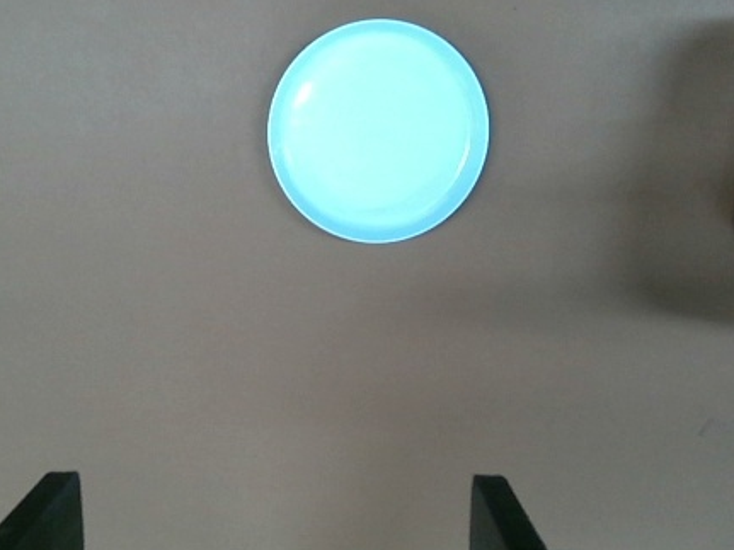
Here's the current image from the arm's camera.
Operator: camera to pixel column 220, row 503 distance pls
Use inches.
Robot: 25.8in
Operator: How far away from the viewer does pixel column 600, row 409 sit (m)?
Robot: 0.637m
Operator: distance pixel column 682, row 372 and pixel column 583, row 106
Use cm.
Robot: 26.2cm
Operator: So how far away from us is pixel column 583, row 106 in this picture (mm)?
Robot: 573mm
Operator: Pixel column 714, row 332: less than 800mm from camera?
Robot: yes
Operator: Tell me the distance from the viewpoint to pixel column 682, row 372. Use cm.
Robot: 62.9cm
